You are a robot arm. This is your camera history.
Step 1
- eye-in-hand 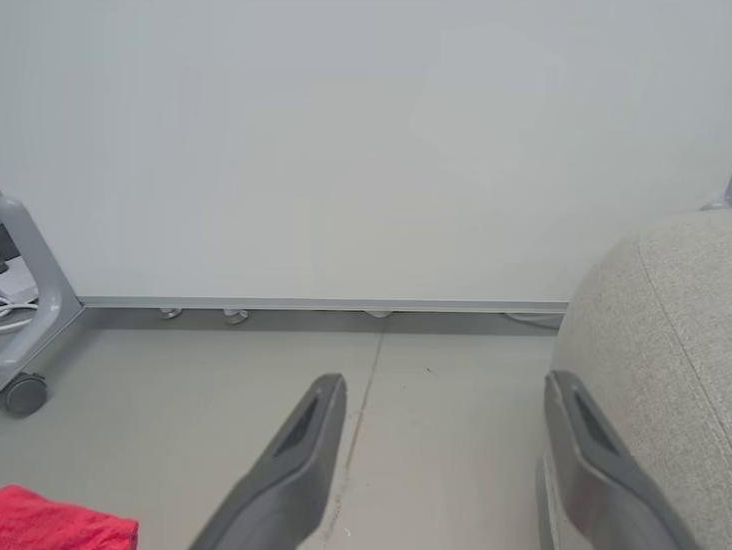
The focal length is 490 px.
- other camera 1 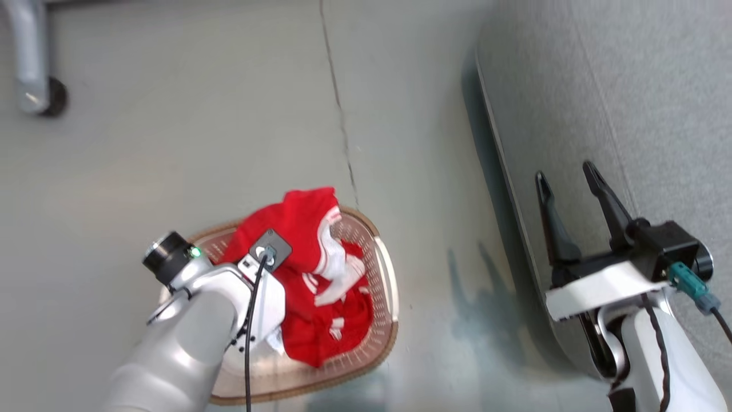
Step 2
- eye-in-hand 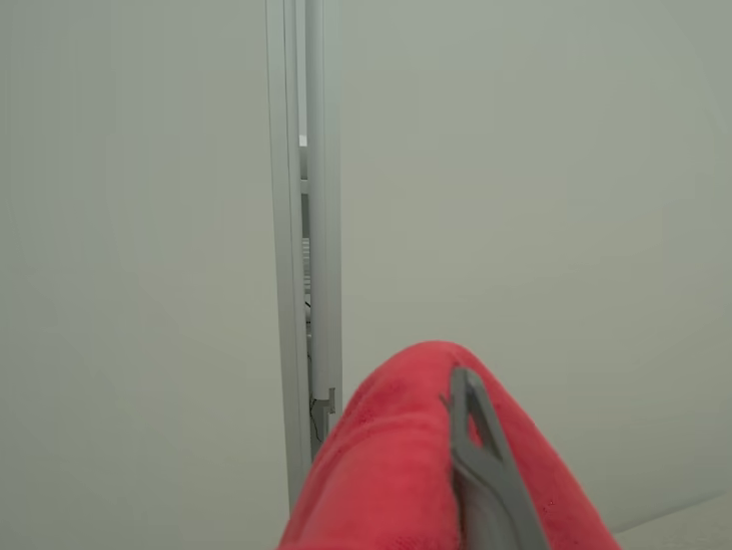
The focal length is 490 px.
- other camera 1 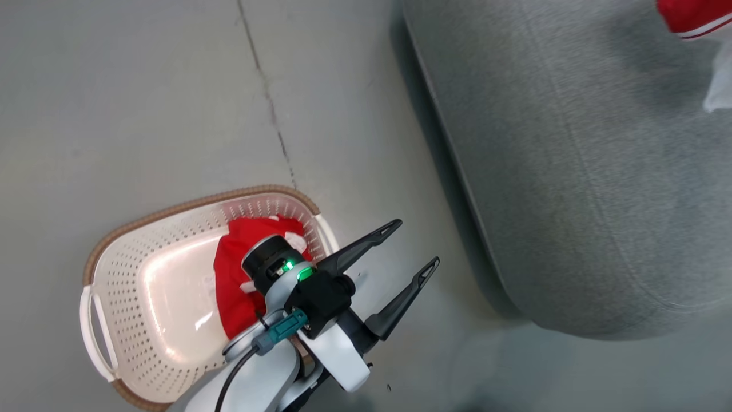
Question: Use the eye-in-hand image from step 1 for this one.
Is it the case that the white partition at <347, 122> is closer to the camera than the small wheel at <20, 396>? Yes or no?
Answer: Yes

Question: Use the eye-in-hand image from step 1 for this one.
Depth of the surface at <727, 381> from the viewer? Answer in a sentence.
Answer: Relative to the camera, the surface at <727, 381> sits at a depth of 20.6cm.

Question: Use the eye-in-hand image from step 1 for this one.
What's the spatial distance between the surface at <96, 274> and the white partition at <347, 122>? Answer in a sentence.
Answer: The segment joining the surface at <96, 274> and the white partition at <347, 122> has a length of 45.4cm.

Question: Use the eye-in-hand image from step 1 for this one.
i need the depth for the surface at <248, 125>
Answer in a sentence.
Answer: The camera is separated from the surface at <248, 125> by 61.1cm.

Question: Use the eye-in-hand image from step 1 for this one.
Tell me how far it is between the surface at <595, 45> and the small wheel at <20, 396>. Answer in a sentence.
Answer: In the real scene, the surface at <595, 45> and the small wheel at <20, 396> are separated by 83.4cm, point to point.

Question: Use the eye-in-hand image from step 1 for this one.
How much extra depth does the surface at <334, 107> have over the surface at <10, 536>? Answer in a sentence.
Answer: The depth gap between the surface at <10, 536> and the farther surface at <334, 107> is 32.5cm.

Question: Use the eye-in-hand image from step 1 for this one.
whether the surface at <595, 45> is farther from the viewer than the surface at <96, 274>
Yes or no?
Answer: No

